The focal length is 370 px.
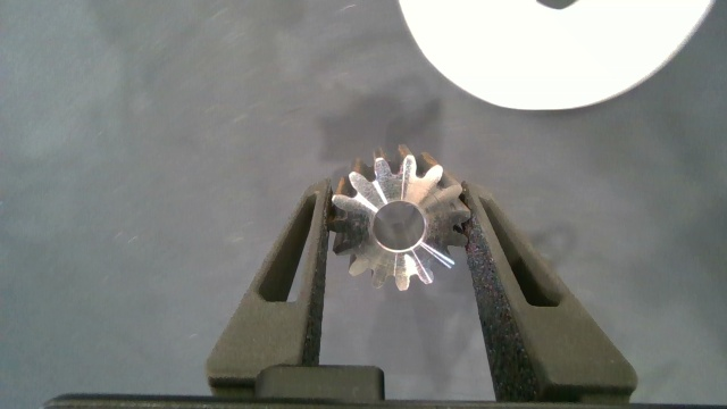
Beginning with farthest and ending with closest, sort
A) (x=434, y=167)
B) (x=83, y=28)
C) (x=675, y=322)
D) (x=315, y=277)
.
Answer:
(x=675, y=322) > (x=83, y=28) > (x=434, y=167) > (x=315, y=277)

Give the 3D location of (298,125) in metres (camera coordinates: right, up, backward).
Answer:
(-0.033, 0.040, -0.187)

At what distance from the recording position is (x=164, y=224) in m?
0.198

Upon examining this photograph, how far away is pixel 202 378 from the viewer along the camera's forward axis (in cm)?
21.9

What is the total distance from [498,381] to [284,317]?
0.052 m

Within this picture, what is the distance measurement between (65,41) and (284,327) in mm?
197

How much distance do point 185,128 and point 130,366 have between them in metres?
0.146

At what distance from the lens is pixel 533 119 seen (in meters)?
0.189

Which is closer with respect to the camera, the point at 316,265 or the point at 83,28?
the point at 316,265

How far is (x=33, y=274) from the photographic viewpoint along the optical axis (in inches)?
8.00

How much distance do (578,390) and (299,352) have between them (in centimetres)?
4.9

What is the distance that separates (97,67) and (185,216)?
0.275 feet

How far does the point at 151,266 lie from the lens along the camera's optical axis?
0.203 metres

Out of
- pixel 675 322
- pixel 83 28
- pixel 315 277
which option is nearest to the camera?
pixel 315 277

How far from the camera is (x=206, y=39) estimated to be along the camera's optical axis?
6.97 inches

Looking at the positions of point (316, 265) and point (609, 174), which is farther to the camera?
point (609, 174)

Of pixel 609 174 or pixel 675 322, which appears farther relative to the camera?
pixel 675 322

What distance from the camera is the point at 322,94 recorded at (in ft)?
0.603

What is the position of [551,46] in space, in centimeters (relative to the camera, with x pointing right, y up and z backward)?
(9.0, 7.6, -17.5)

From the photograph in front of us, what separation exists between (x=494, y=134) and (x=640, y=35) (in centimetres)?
8.0

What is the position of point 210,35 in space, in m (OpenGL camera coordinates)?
(-0.074, 0.081, -0.177)

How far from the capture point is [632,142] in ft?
0.631

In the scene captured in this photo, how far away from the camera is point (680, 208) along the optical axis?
0.201m
